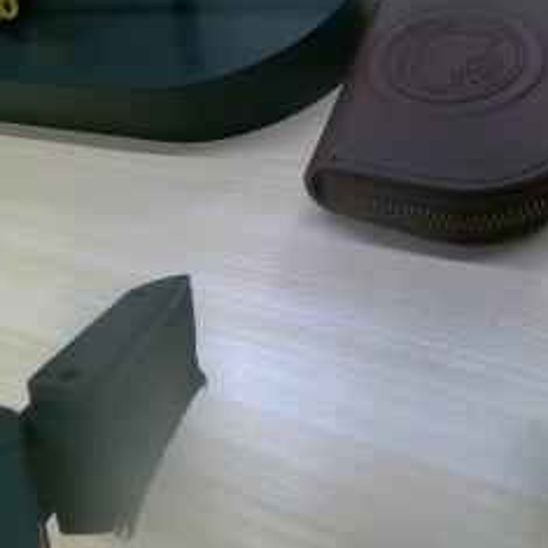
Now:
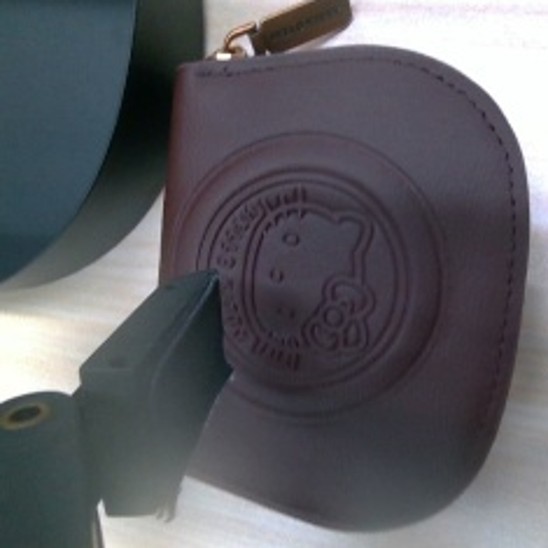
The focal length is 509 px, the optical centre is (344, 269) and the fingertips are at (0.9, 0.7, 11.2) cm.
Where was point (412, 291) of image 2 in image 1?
[527, 61]
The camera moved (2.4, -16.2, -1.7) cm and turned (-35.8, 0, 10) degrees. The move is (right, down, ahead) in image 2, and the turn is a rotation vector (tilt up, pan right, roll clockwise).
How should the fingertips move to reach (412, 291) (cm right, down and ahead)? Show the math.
Same point in image 1: (527, 61)
Lens distortion: small
With the camera's turn undone = (527, 61) rotated by (35.8, 0, -10) degrees = (560, -617)
Disparity in y = -617 - 291 = -908 px
Pixels from centre = -617 - 269 = -886 px
Depth = (focal length × move down - pixels from centre × move ahead) / disparity = (509 × (-16.2) - (-886) × (-1.7)) / (-908) = (-8245.8 - 1506.2) / (-908) = -9752 / (-908) = 10.7 cm
Right of the camera = (x - centre x) × depth / focal length = (412 - 344) × 10.7 / 509 = 1.4 cm
Down from the camera = (y - centre y) × depth / focal length = (291 - 269) × 10.7 / 509 = 0.5 cm
From the fingertips = (right, down, depth) - fingertips = (1.4, 0.5, 10.7) - (0.9, 0.7, 11.2) = (0.5, -0.2, -0.5) cm
If I closed now, would that point be between the fingertips? yes
